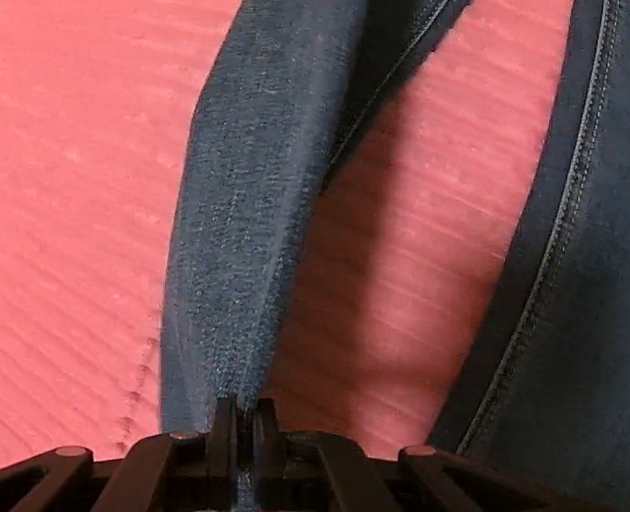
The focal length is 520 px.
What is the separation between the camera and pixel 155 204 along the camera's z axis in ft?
0.97

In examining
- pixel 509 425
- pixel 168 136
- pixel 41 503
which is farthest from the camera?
pixel 168 136

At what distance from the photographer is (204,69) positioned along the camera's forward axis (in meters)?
0.29

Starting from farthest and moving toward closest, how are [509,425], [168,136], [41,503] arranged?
1. [168,136]
2. [509,425]
3. [41,503]

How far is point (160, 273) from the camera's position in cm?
29.1

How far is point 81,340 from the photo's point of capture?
304 millimetres

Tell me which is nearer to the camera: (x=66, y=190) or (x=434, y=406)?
(x=434, y=406)

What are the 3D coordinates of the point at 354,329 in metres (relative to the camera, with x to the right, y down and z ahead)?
(0.019, 0.036, 0.258)

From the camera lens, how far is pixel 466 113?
251 millimetres

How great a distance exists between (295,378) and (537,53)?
0.21 metres

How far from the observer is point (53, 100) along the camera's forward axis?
0.33 m

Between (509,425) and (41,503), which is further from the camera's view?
(509,425)

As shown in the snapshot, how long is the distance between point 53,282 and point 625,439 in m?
0.34

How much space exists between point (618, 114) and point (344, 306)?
0.17m

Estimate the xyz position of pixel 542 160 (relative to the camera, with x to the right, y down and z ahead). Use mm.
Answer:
(110, -47, 235)

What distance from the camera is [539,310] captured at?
0.23 m

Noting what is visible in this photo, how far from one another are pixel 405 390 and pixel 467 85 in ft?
0.51

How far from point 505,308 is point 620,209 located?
0.246ft

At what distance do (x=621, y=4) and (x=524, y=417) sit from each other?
21.8 centimetres

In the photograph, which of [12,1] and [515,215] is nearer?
[515,215]

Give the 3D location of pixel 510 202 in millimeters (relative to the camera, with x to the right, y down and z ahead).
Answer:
(94, -27, 241)

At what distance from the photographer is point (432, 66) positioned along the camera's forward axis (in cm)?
25.8

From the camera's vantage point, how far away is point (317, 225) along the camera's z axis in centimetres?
26.8
